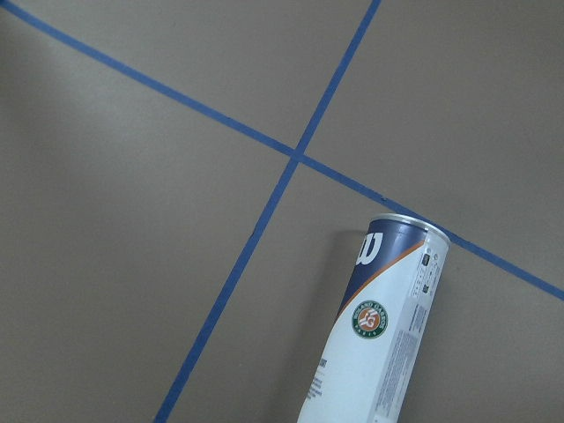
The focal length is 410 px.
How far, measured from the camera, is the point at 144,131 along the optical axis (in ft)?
1.36

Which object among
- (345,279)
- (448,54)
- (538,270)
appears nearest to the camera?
(345,279)

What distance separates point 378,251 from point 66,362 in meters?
0.29

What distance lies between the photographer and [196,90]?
43.5 centimetres

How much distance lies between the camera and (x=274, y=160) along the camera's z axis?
428 millimetres

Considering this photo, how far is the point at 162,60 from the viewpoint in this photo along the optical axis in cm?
43.8

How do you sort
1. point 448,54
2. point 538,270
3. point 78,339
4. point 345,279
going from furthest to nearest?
point 448,54, point 538,270, point 345,279, point 78,339

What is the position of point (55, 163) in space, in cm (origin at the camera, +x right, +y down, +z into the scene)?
(-21.8, -4.8, 39.4)

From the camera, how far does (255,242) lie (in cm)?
40.4

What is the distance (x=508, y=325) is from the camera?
0.42m

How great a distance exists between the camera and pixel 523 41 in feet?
1.70

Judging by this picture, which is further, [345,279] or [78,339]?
[345,279]

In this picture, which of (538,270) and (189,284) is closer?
(189,284)

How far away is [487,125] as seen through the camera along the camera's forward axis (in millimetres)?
479

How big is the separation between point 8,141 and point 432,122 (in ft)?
1.46

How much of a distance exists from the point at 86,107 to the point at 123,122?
40 mm

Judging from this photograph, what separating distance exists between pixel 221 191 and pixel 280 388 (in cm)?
19.5

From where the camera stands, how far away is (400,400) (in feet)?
1.10

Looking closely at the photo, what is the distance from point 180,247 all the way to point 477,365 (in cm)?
31.6

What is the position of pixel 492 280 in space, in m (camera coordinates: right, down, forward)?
(0.222, 0.071, 0.432)

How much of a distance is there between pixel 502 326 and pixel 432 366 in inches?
3.52

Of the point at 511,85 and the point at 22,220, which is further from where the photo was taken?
the point at 511,85

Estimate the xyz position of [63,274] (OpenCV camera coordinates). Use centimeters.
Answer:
(-19.8, 5.6, 37.1)
